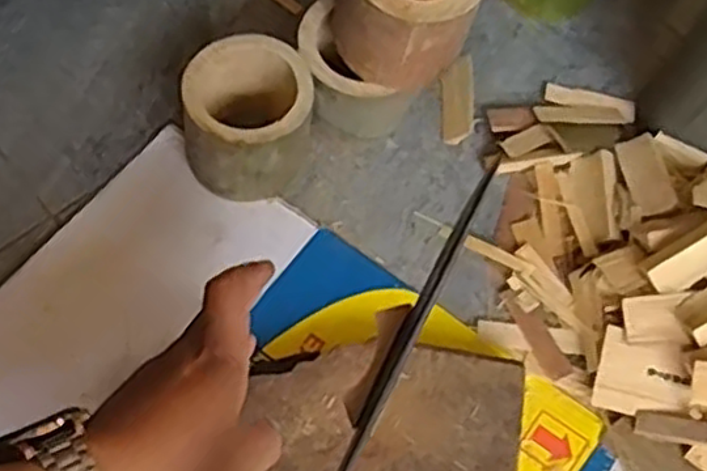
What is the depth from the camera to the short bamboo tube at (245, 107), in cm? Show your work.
Edge pixels: (248, 33), (248, 202)
Actual size across the line of sight ≈ 12.2 cm
Size in the image = 202 - 33 = 169 px
Focal length ≈ 830 px
Depth = focal length * actual size / size in the image = 830 * 12.2 / 169 = 59.9 cm
